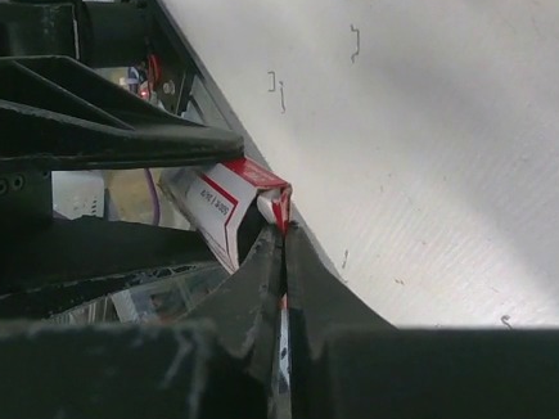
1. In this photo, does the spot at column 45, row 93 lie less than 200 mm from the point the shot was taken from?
yes
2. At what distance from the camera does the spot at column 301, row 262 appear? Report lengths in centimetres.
11.0 cm
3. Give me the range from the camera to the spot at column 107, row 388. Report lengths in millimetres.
33 mm
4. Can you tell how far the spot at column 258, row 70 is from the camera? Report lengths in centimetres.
34.0 cm
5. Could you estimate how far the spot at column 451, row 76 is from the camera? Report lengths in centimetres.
21.1 cm
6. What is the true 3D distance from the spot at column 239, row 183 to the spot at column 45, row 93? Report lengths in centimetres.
7.2 cm
